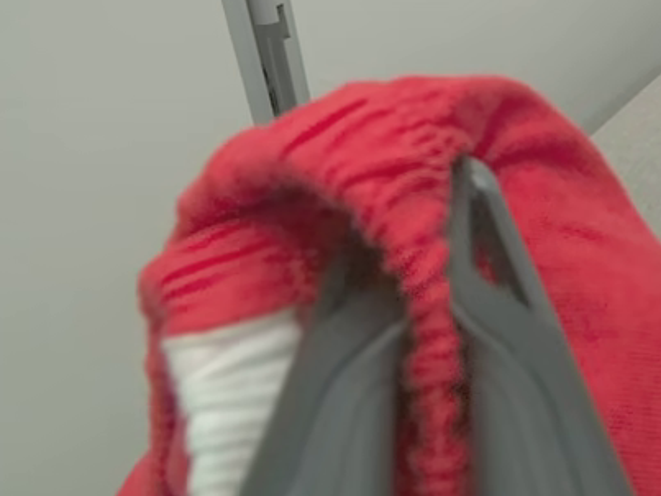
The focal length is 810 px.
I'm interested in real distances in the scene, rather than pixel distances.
- distance from pixel x=492, y=417 to pixel x=84, y=355? Roughly is fine.
- The distance is about 67 cm.
- How much farther from the viewer is pixel x=530, y=41 than pixel x=35, y=358? Roughly is fine.
- About 34 cm further away.
- Now determine: pixel x=243, y=169 or pixel x=74, y=495, which is farther from the camera?
- pixel x=74, y=495
- In this image, which is closer: pixel x=84, y=355 or pixel x=492, y=417?
- The nearer one is pixel x=492, y=417.
- What distance separates pixel x=127, y=434 from the camera? Roughly is fine.
- 75 cm or so.
